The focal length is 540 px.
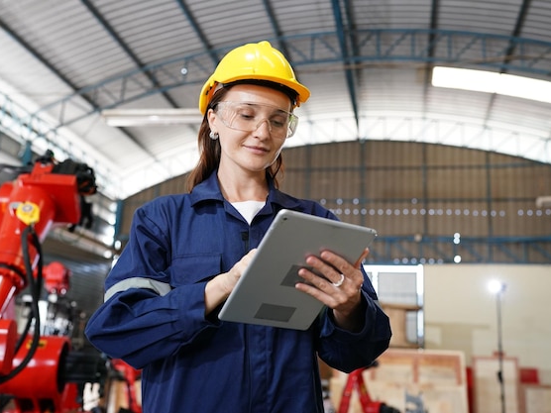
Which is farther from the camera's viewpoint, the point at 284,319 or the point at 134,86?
the point at 134,86

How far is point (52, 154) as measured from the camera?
4080 mm

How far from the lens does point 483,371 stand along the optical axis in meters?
17.3

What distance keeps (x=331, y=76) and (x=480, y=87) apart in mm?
6756

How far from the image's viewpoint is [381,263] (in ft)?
70.9

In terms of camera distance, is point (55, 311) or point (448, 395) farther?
point (448, 395)

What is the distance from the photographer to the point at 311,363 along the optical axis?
1.84 metres

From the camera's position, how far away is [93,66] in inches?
657

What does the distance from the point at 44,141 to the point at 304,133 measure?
10398 mm

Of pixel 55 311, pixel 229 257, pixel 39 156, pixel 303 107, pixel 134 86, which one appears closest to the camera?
pixel 229 257

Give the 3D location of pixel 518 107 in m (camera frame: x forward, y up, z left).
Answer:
(19.47, 3.58, -8.78)

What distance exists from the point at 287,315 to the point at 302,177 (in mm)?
21910

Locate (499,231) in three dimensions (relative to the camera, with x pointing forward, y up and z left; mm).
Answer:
(21481, -986, -8935)

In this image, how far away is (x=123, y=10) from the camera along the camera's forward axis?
14.2 m

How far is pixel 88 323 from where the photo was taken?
1.74 meters

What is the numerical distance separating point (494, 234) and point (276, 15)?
12459 mm

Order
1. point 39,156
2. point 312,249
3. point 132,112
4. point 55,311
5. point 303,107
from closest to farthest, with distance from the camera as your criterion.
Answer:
point 312,249
point 39,156
point 55,311
point 132,112
point 303,107

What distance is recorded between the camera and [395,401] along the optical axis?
14.0m

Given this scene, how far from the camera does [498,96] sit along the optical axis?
62.5ft

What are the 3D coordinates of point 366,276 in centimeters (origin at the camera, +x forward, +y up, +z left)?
(197, -25, -33)

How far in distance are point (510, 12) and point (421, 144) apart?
8.87 metres

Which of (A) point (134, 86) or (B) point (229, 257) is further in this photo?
(A) point (134, 86)

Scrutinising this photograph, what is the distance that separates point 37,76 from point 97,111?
2.52 meters
